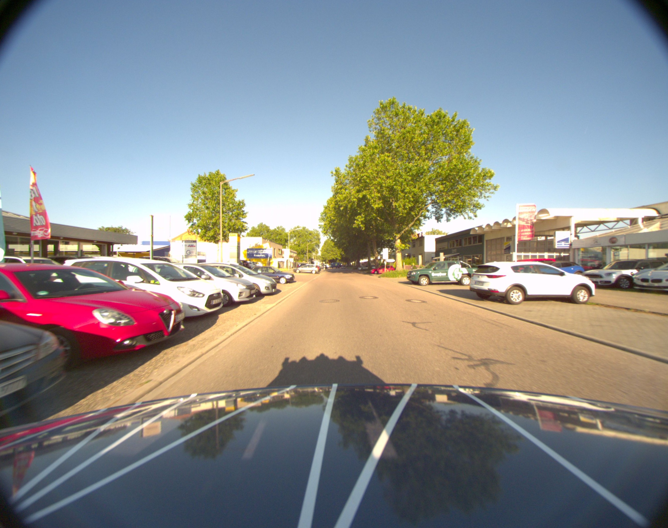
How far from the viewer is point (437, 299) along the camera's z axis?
11.8 m

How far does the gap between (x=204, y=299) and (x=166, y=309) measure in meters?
1.61

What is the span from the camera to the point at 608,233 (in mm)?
19190

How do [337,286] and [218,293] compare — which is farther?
[337,286]

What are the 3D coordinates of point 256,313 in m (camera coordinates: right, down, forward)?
(-2.69, 1.60, 8.03)

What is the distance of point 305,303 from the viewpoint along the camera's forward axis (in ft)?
33.4

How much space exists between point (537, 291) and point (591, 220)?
19.7 m

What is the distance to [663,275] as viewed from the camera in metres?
11.1

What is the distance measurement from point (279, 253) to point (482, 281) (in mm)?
68433

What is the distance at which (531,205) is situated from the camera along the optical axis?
62.6ft

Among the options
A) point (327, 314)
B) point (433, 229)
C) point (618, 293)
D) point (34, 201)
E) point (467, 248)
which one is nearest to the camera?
point (327, 314)

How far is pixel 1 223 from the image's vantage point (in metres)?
8.83

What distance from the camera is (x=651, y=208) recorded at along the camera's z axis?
19759mm

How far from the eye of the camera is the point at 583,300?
29.9ft

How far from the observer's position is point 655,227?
17003 millimetres

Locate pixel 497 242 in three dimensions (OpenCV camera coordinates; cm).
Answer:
(2001, -297, 2903)

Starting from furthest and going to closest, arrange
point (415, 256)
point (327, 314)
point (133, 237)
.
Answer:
point (415, 256) → point (133, 237) → point (327, 314)

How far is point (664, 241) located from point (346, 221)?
94.6ft

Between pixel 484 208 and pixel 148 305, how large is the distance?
83.4ft

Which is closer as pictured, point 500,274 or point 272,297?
point 500,274

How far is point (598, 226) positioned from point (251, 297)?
3210cm

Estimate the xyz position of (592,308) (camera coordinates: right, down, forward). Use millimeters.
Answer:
(9772, 1604, 8900)

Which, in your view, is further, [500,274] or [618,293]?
[618,293]
